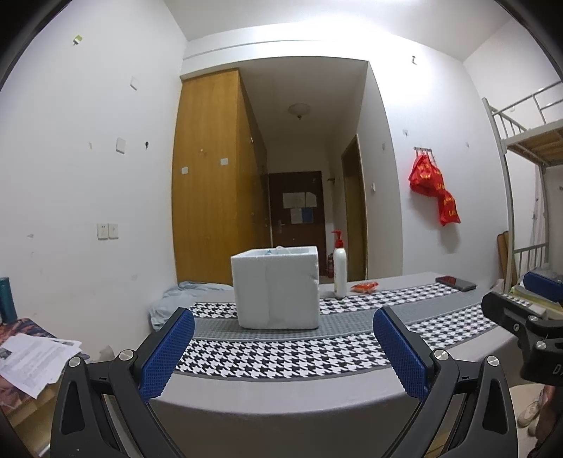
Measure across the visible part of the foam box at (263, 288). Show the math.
True size ≈ 17.2 cm
Endpoints: (234, 290), (318, 287)
Apparent size = √((318 − 234)² + (290 − 287)²) = 84 px
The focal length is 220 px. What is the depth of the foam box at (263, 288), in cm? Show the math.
Depth = focal length × true size ÷ apparent size = 220 × 17.2 ÷ 84 = 45.0 cm
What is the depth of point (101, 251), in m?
0.839
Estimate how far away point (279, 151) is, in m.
4.027
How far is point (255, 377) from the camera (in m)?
0.271
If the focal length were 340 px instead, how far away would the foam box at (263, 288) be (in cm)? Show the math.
Depth = focal length × true size ÷ apparent size = 340 × 17.2 ÷ 84 = 69.6 cm
